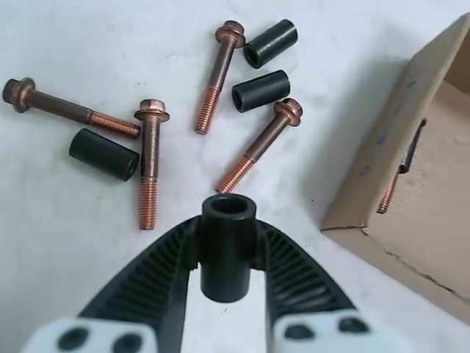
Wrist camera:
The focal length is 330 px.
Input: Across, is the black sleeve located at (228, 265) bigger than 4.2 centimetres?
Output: no
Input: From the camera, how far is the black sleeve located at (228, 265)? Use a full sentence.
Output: The camera is separated from the black sleeve located at (228, 265) by 12.2 centimetres.
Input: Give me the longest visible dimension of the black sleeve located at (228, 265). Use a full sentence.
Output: The physical length of the black sleeve located at (228, 265) comes to roughly 4.2 centimetres.
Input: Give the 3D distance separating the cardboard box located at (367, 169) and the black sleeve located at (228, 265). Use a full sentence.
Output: Measured point to point, the cardboard box located at (367, 169) and the black sleeve located at (228, 265) are 11.5 centimetres apart.
